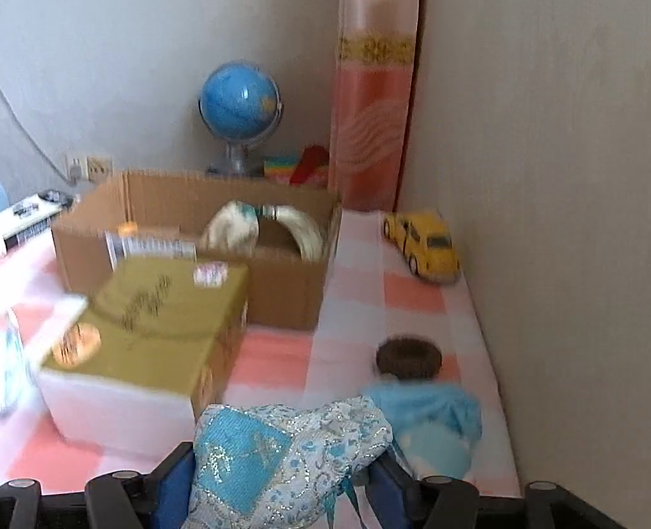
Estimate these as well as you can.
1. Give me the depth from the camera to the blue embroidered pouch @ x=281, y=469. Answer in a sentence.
Measured from the camera, the blue embroidered pouch @ x=281, y=469 is 116mm away.
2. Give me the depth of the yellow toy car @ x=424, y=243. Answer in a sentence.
Measured from the camera, the yellow toy car @ x=424, y=243 is 446mm away.
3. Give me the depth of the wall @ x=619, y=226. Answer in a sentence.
Measured from the camera, the wall @ x=619, y=226 is 207mm away.
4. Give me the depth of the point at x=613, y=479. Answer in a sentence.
Measured from the camera, the point at x=613, y=479 is 171mm away.
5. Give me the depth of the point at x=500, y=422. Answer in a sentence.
Measured from the camera, the point at x=500, y=422 is 298mm away.
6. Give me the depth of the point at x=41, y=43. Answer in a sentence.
Measured from the camera, the point at x=41, y=43 is 1166mm away.
